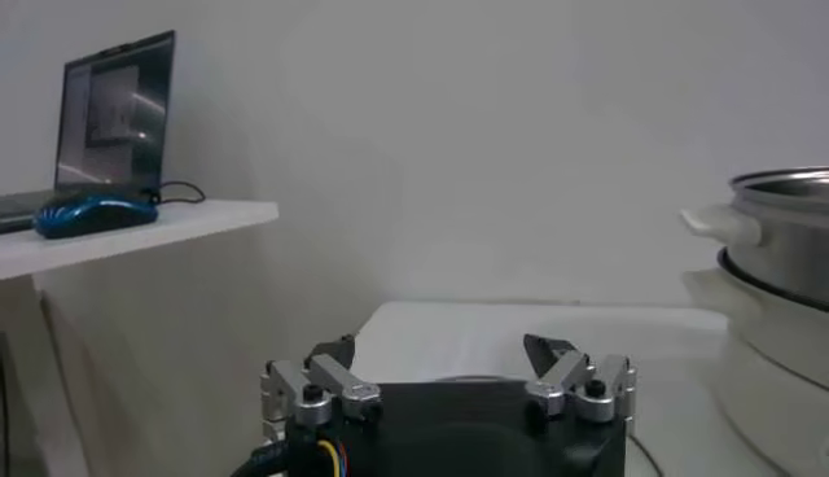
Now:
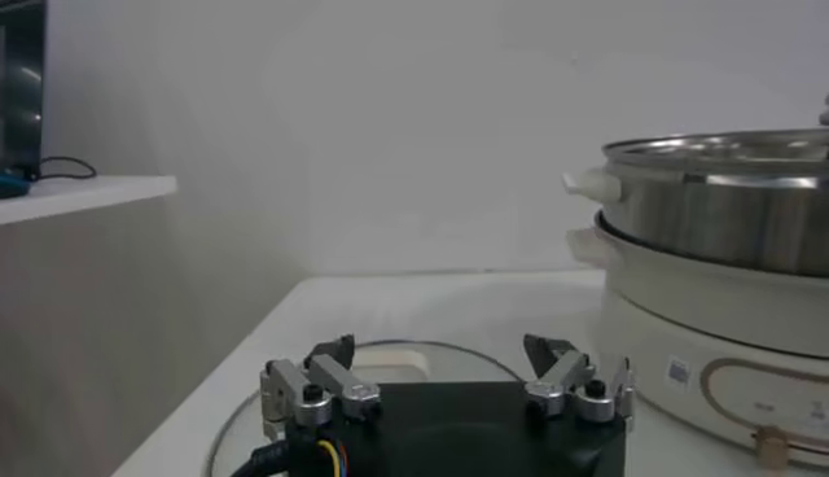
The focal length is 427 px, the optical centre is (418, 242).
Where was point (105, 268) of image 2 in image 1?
[204, 281]
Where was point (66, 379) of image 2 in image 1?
[167, 380]
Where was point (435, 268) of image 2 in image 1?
[520, 297]
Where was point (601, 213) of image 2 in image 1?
[725, 252]
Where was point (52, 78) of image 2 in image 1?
[174, 111]
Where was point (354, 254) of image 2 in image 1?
[436, 279]
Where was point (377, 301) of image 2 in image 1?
[462, 330]
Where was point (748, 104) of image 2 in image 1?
out of view
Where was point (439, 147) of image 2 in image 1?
[529, 172]
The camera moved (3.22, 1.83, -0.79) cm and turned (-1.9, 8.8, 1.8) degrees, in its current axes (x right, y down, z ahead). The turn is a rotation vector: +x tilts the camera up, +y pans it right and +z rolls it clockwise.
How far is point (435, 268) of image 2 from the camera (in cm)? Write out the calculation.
Same point in image 1: (520, 297)
Lens distortion: small
With the camera's turn undone = (520, 297) rotated by (1.9, -8.8, -1.8) degrees = (454, 279)
Parallax in x = 454 - 435 = 19 px
Pixels from centre = 454 - 418 = 36 px
Depth = (focal length * move right - pixels from centre * move ahead) / parallax = (427 * 3.22 - 36 * (-0.79)) / 19 = (1374.94 - (-28.44)) / 19 = 1403.38 / 19 = 73.9 cm
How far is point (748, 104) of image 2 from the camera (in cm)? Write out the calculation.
Same point in image 1: out of view, so can't triangulate
Depth: about 62.2 cm
